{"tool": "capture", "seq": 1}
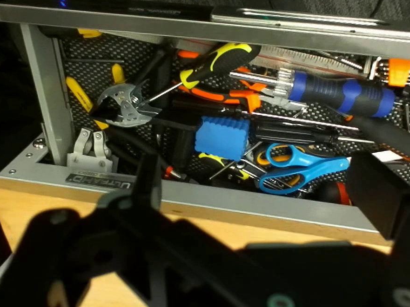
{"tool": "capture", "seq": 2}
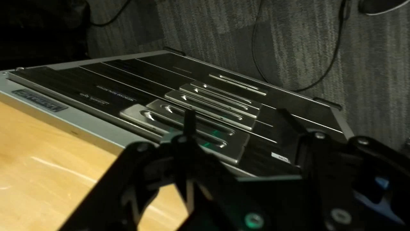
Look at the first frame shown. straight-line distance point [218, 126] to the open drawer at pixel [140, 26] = 6.0in.
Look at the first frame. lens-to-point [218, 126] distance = 17.1in.
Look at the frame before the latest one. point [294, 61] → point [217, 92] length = 3.9in.
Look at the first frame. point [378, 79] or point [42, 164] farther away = Point [42, 164].
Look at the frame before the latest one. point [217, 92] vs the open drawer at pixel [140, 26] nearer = The open drawer at pixel [140, 26].
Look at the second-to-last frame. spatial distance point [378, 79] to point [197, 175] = 10.8in.
